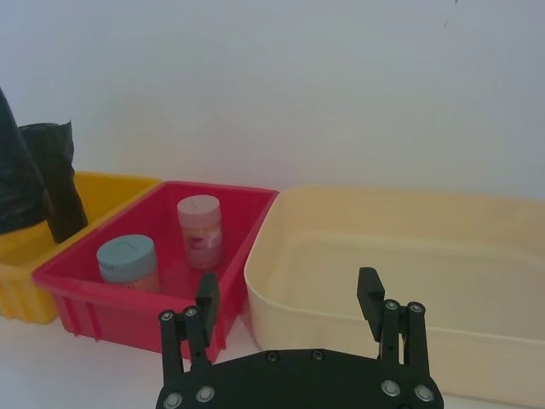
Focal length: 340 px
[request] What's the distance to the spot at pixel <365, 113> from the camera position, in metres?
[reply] 0.481
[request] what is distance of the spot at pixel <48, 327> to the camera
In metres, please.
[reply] 0.332
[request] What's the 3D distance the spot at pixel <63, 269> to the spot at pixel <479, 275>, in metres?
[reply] 0.462
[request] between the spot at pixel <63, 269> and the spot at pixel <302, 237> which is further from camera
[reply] spot at pixel <302, 237>
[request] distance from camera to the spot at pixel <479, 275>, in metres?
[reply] 0.406
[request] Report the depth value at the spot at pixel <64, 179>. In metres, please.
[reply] 0.435
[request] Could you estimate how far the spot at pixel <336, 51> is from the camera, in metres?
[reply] 0.454
